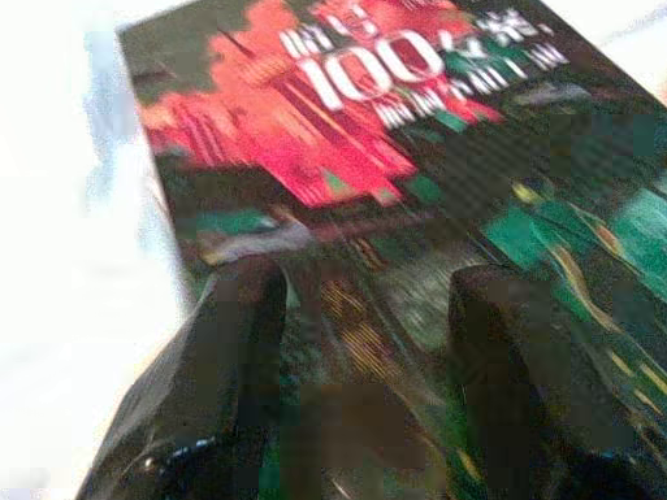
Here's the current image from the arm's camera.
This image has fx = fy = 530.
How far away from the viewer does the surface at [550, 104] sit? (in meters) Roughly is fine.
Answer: The camera is 0.15 meters from the surface at [550, 104].
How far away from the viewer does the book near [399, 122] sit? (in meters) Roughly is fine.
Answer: The camera is 0.15 meters from the book near [399, 122].
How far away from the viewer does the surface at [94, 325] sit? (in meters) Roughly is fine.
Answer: The camera is 0.13 meters from the surface at [94, 325].
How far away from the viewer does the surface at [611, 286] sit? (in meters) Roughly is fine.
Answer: The camera is 0.12 meters from the surface at [611, 286].
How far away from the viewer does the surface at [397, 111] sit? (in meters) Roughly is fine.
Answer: The camera is 0.15 meters from the surface at [397, 111].
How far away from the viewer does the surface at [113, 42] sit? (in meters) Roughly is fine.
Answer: The camera is 0.20 meters from the surface at [113, 42].
